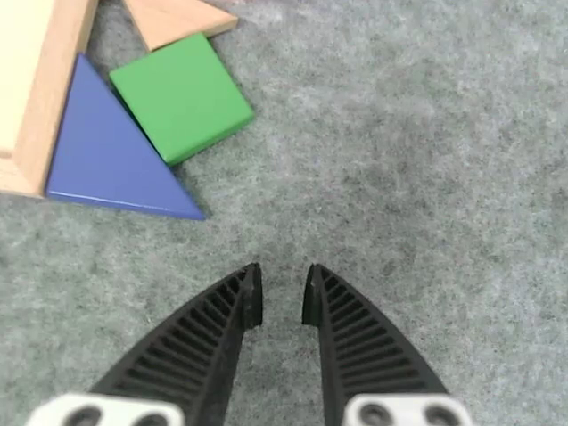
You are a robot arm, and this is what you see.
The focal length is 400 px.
The spot at pixel x=400, y=317 sits 155 mm from the camera.
The nearer to the camera, of the spot at pixel x=214, y=24 and the spot at pixel x=481, y=55, is the spot at pixel x=214, y=24.
The picture puts the spot at pixel x=503, y=406 at a depth of 160 mm.
Measured in 3D, the distance from the spot at pixel x=214, y=24 to the spot at pixel x=481, y=55 is 117 mm.
